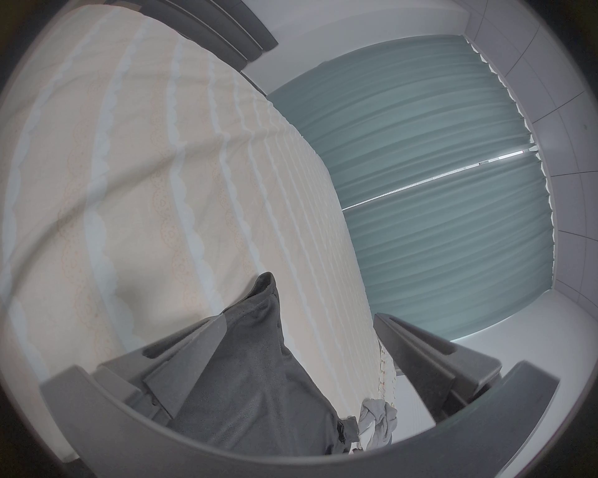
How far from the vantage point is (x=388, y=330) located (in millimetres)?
70

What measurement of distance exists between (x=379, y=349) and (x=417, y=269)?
0.77m

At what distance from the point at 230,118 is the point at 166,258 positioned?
0.24m

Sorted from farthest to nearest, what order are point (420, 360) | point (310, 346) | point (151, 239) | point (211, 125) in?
point (310, 346) > point (211, 125) > point (151, 239) > point (420, 360)

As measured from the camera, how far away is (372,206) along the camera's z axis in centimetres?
133.2

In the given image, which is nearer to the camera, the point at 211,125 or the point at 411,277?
the point at 211,125

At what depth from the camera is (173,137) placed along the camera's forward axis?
12.1cm

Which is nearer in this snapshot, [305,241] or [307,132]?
[305,241]

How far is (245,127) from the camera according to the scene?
25.3 centimetres

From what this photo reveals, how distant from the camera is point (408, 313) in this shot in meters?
1.32

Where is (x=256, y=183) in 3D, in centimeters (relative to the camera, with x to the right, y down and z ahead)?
(-6.6, -8.9, 24.7)

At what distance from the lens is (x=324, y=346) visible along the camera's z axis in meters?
0.29

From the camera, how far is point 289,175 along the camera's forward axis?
0.39 metres

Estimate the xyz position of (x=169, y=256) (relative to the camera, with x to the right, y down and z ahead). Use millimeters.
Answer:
(-101, 14, 106)

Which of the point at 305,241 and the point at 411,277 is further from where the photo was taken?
the point at 411,277

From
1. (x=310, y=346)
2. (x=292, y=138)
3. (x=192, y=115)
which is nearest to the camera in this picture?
(x=192, y=115)

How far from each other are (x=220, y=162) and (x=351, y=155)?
1.45 m

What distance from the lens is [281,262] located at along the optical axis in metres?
0.25

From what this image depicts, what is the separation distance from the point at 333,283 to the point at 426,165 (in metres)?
1.41

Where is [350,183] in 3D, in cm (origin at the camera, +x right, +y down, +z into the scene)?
(47.4, -49.8, 137.3)

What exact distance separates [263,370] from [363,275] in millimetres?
1476

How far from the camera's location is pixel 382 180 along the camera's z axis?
4.134 feet

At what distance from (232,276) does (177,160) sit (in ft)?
0.42
